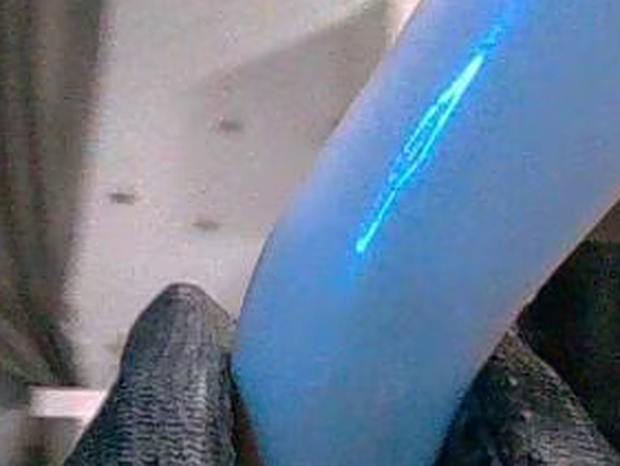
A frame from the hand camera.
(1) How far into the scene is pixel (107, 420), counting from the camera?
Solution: Looks like 7.2 cm.
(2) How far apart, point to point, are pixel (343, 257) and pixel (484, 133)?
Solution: 1.5 cm or so.
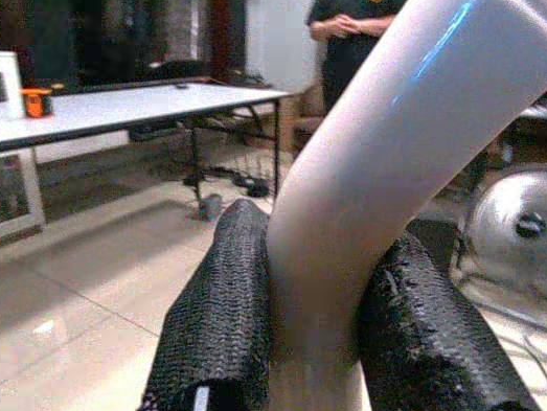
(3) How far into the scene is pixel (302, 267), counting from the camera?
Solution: Looks like 7.3 cm.
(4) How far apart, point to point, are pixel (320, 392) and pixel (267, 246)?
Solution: 3.1 cm or so.
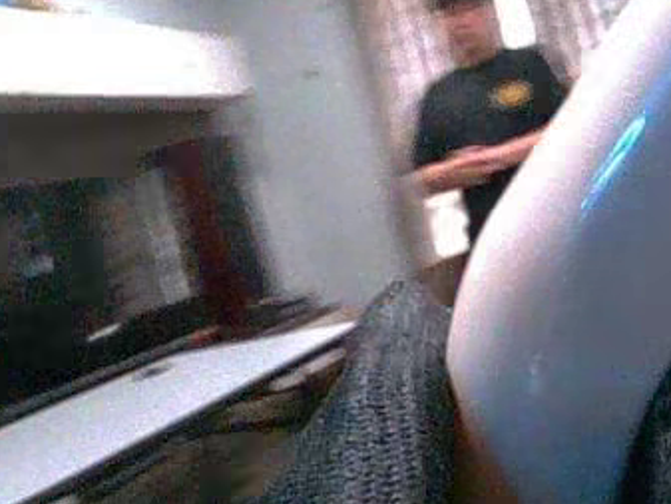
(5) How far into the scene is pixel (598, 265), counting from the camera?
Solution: Looks like 6.7 cm.
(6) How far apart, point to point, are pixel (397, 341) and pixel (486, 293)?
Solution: 1.1 cm or so.
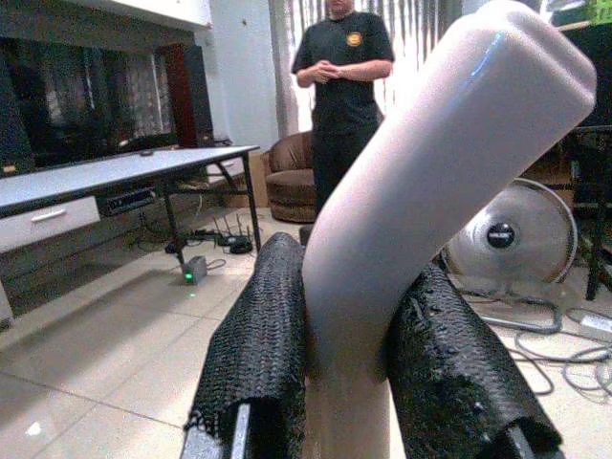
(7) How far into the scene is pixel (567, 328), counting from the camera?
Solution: Looks like 124.2 cm.
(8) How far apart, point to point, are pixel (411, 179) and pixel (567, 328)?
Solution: 147.4 cm or so.
